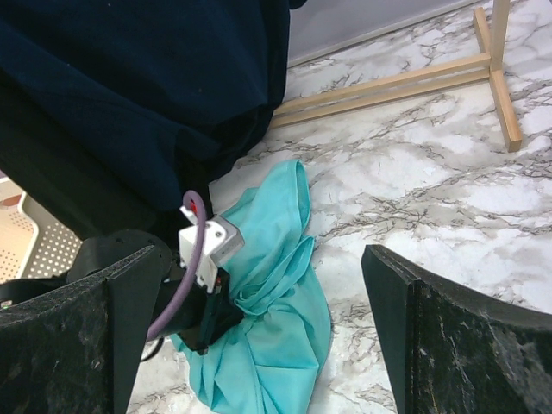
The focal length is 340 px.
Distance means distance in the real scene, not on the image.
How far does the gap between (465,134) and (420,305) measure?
0.456 m

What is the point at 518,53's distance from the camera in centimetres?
49.4

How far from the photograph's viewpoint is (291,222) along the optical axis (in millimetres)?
436

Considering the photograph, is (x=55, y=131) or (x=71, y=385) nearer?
(x=71, y=385)

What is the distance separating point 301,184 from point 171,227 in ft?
0.747

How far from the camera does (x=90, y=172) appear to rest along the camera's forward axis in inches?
14.66

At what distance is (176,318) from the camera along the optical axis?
34.1 cm

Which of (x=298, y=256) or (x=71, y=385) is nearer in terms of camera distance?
(x=71, y=385)

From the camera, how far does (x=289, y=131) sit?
618 mm

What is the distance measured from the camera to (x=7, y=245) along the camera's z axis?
68.9 cm

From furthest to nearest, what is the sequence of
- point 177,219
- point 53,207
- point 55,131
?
1. point 177,219
2. point 53,207
3. point 55,131

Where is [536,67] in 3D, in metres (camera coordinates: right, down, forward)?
(0.363, -0.198, 0.471)

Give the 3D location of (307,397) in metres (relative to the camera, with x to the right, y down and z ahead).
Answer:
(0.032, 0.203, 0.362)

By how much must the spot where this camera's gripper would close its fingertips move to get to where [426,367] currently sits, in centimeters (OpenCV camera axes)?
(4.6, 2.4, -6.0)

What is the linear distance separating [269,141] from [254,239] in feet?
0.859

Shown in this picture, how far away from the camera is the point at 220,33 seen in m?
0.423

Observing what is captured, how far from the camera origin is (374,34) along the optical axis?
649 mm

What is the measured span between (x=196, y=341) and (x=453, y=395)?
0.340 m

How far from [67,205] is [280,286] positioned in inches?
10.13

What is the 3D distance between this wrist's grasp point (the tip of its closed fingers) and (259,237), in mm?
272

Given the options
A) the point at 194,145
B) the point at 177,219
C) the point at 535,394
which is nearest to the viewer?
the point at 535,394

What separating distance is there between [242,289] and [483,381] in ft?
1.190

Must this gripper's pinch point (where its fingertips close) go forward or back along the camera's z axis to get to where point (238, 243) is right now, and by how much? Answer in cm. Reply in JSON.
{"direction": "forward", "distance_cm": 20.4}

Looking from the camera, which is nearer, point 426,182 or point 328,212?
point 426,182

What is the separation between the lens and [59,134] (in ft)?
1.127

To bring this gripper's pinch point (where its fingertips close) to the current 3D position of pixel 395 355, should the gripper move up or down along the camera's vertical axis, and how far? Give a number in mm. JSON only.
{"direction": "down", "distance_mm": 31}

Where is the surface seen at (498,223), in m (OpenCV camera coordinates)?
(0.259, 0.018, 0.396)
